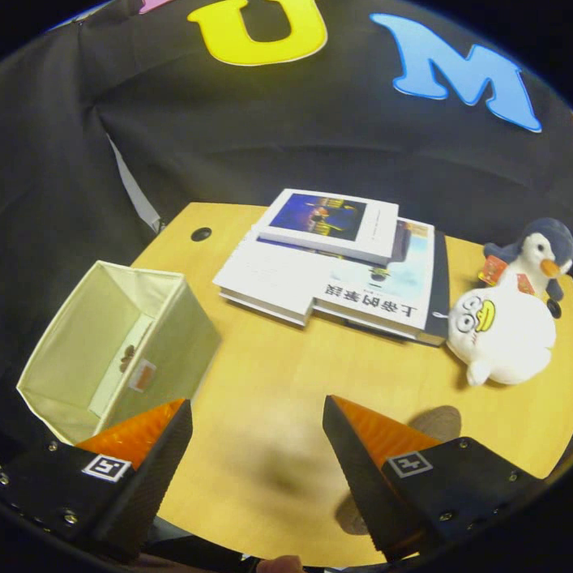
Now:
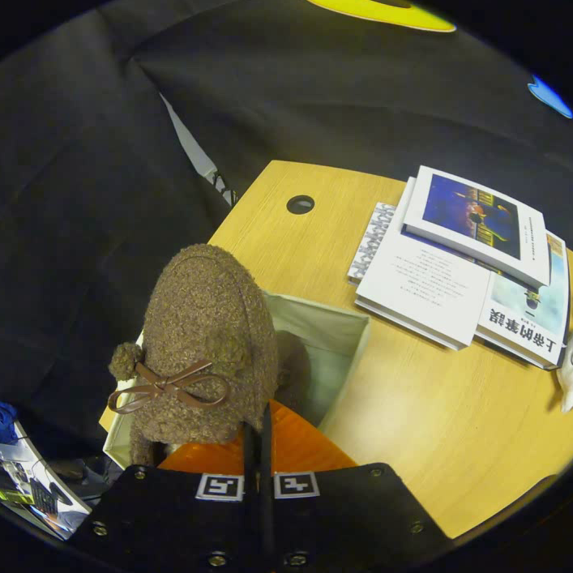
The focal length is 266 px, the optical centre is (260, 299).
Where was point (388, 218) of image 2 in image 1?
[252, 232]
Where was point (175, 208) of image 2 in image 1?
[116, 244]
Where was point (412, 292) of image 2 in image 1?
[253, 279]
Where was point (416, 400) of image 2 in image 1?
[273, 376]
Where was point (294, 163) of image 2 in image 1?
[205, 203]
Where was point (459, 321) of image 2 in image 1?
[294, 296]
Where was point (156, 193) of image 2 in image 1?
[102, 229]
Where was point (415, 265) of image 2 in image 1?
[260, 260]
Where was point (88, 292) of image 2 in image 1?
[38, 308]
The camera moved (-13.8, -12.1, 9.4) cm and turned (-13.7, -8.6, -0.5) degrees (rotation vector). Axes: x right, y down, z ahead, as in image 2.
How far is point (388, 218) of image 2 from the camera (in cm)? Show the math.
Match in image 1: (252, 232)
Lens distortion: too large to triangulate
Depth ~ 38.5 cm
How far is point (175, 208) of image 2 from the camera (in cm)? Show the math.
Match in image 1: (116, 244)
Lens distortion: too large to triangulate
Depth ~ 79.6 cm
